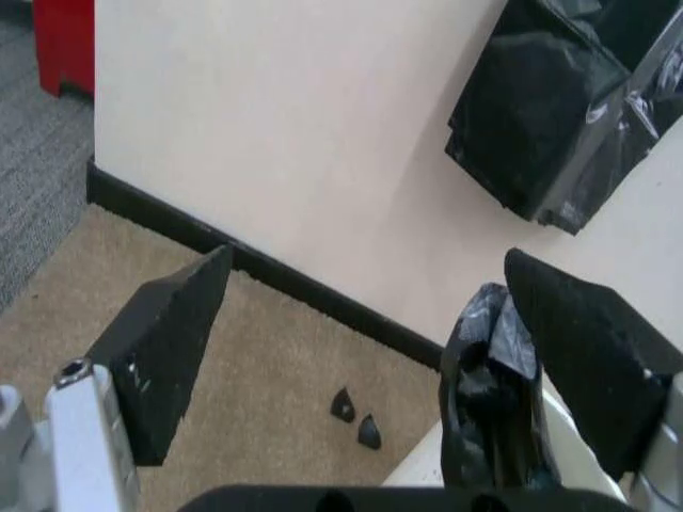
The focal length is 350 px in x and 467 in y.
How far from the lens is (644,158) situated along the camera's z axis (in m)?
0.453

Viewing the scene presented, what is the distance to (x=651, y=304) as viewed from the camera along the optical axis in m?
0.610

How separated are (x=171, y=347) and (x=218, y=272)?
0.032 meters

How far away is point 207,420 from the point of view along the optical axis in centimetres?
48.6

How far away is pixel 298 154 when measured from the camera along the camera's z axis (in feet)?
1.708

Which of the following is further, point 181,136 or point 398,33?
point 181,136

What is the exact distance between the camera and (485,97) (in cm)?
38.8

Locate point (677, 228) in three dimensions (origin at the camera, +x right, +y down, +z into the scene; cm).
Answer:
(52.2, -3.6, 52.8)

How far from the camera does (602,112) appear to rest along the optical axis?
0.358 m

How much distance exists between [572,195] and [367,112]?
0.290 metres

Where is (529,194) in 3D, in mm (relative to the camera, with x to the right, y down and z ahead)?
(223, -57, 400)

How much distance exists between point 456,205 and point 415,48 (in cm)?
19.7

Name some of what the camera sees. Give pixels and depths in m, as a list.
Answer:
- bag (491,394): 0.305 m

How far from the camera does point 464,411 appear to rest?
31.1 centimetres

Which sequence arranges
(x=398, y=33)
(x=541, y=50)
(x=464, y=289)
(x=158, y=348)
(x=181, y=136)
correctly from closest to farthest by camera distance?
1. (x=158, y=348)
2. (x=541, y=50)
3. (x=398, y=33)
4. (x=181, y=136)
5. (x=464, y=289)

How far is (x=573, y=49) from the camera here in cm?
34.5

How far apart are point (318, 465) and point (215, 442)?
158 millimetres

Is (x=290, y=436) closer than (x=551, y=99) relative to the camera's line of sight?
No
